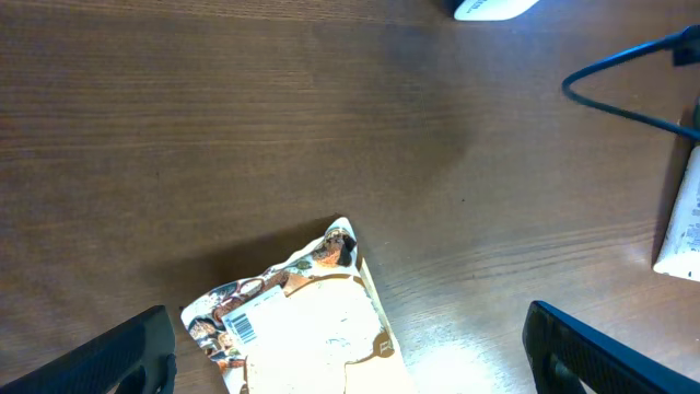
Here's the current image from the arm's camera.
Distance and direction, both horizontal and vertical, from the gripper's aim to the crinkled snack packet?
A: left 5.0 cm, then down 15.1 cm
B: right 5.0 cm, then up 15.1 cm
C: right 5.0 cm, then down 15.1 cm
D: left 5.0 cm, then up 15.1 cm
A
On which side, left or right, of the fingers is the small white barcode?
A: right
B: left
B
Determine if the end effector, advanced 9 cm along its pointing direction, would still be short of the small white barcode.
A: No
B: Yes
B
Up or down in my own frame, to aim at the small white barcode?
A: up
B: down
B
